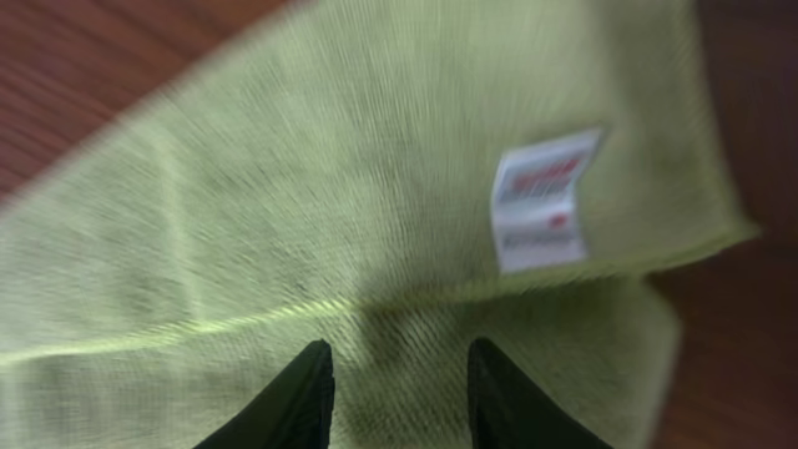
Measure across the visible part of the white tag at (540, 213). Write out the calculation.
Real size ≈ 4.0 cm
Opposite edges: (534, 267), (550, 140)
Size in the image = √((550 − 534)² + (267 − 140)²) = 128 px
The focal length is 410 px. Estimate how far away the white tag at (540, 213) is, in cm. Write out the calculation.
Depth = focal length × real size / size in the image = 410 × 4.0 / 128 = 12.8 cm
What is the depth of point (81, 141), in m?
0.14
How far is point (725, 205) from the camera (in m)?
0.12
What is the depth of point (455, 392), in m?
0.12
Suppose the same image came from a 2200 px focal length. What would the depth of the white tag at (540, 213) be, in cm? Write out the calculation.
Depth = focal length × real size / size in the image = 2200 × 4.0 / 128 = 68.8 cm
